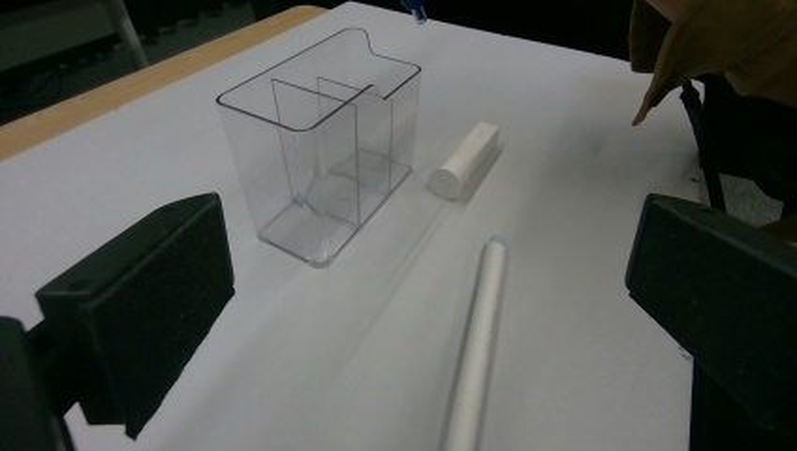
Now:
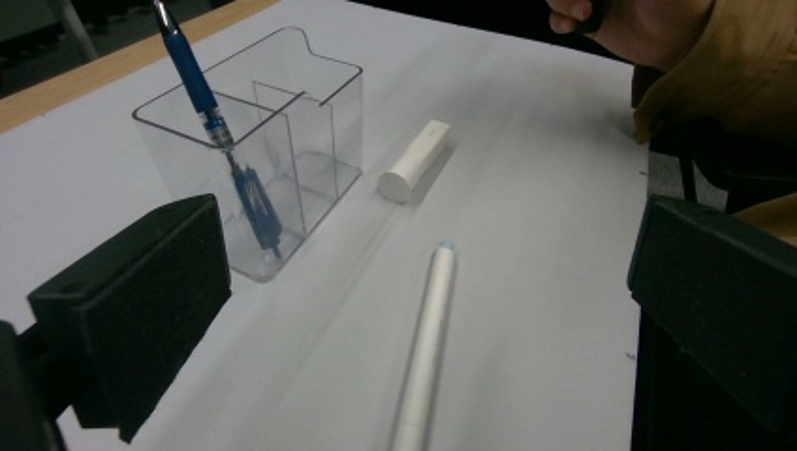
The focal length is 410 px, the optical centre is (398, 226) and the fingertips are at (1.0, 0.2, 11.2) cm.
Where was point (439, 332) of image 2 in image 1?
[492, 321]
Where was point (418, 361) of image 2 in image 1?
[472, 347]
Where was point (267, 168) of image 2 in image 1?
[328, 159]
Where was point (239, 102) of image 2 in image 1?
[310, 92]
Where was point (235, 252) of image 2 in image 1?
[294, 238]
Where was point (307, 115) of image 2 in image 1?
[371, 108]
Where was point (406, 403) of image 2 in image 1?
[462, 386]
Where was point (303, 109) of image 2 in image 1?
[368, 102]
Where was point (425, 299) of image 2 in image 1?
[478, 290]
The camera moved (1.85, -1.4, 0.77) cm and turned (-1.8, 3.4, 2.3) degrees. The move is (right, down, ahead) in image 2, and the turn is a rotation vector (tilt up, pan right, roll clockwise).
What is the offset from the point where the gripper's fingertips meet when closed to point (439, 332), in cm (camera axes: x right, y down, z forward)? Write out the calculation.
Same point in image 1: (492, 321)
Lens distortion: small
Corrected for the turn = (492, 321) rotated by (1.8, -3.4, -2.3) degrees = (470, 303)
Disparity in x = 470 - 439 = 31 px
Pixels from centre = 470 - 398 = 72 px
Depth = (focal length * move right - pixels from centre * move ahead) / disparity = (410 * 1.85 - 72 * 0.77) / 31 = (758.5 - 55.44) / 31 = 703.06 / 31 = 22.7 cm
Right of the camera = (x - centre x) * depth / focal length = (439 - 398) * 22.7 / 410 = 2.3 cm
Down from the camera = (y - centre y) * depth / focal length = (332 - 226) * 22.7 / 410 = 5.9 cm
Offset = (right, down, depth) - fingertips = (2.3, 5.9, 22.7) - (1.0, 0.2, 11.2) = (1.3, 5.7, 11.5) cm
Would the fingertips close on that exact spot? no
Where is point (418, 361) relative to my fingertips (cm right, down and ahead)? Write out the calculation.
Same point in image 1: (472, 347)
Lens distortion: small
Corrected for the turn = (472, 347) rotated by (1.8, -3.4, -2.3) degrees = (451, 330)
Disparity in x = 451 - 418 = 33 px
Pixels from centre = 451 - 398 = 53 px
Depth = (focal length * move right - pixels from centre * move ahead) / disparity = (410 * 1.85 - 53 * 0.77) / 33 = (758.5 - 40.81) / 33 = 717.69 / 33 = 21.7 cm
Right of the camera = (x - centre x) * depth / focal length = (418 - 398) * 21.7 / 410 = 1.1 cm
Down from the camera = (y - centre y) * depth / focal length = (361 - 226) * 21.7 / 410 = 7.1 cm
Offset = (right, down, depth) - fingertips = (1.1, 7.1, 21.7) - (1.0, 0.2, 11.2) = (0.1, 6.9, 10.5) cm
Would the fingertips close on that exact spot? no
